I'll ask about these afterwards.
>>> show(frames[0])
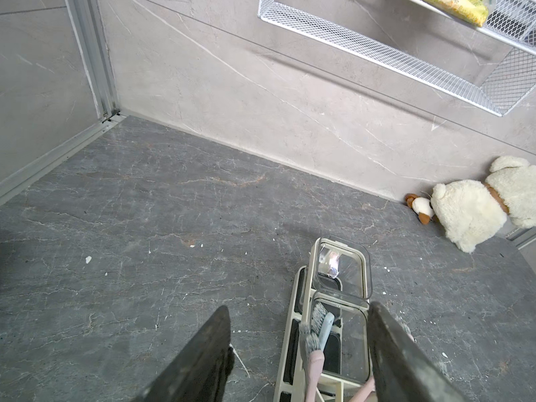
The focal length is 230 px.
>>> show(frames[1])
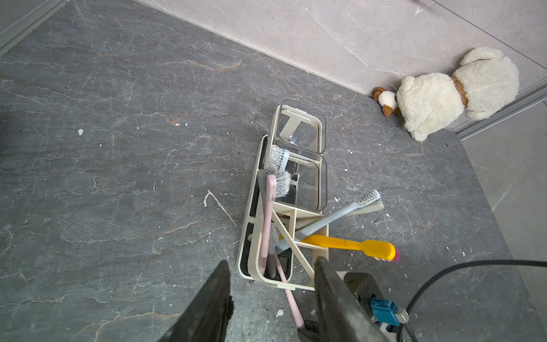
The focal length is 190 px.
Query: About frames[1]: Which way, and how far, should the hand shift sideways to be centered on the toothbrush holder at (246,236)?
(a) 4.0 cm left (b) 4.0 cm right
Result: a
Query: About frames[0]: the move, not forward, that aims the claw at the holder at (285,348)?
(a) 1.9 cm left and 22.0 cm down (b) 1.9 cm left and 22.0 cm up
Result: a
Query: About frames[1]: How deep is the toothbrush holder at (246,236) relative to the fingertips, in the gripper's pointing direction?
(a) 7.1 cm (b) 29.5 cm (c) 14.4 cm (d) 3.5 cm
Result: c
